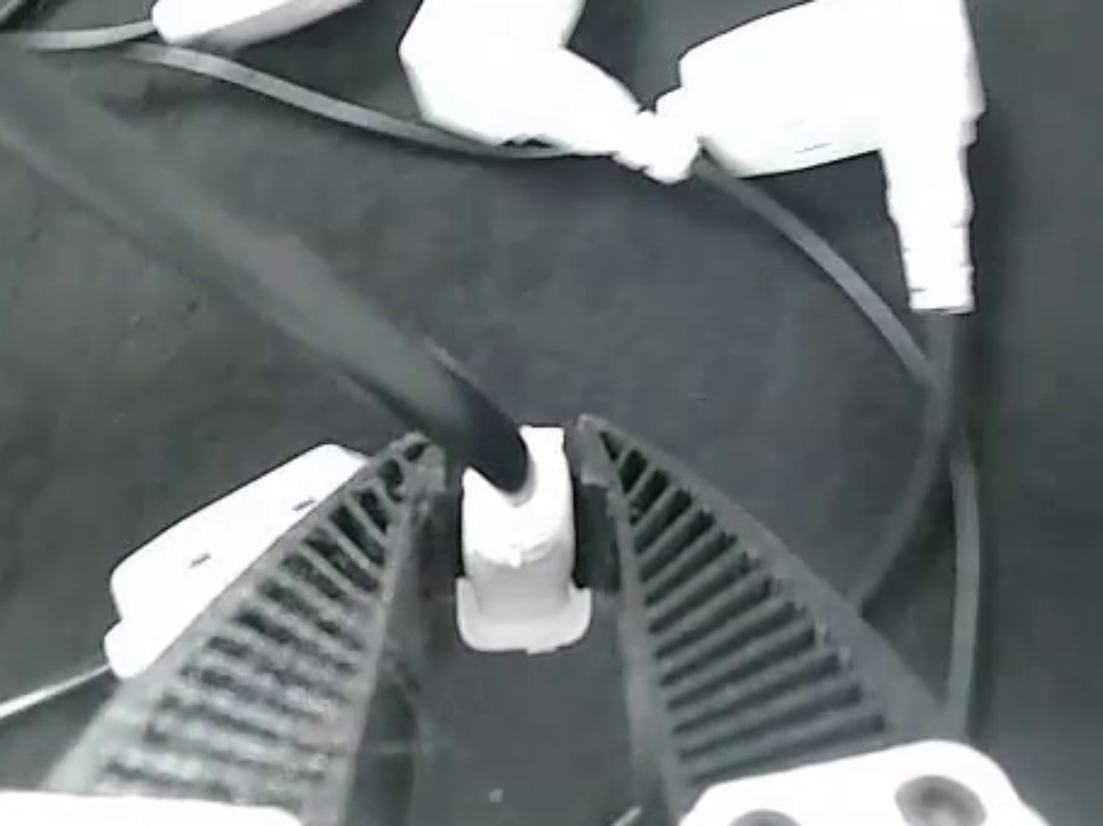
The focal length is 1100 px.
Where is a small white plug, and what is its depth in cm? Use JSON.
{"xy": [521, 603], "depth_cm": 12.4}
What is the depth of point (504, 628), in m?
0.13
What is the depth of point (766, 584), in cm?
10.2
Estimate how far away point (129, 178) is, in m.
0.08
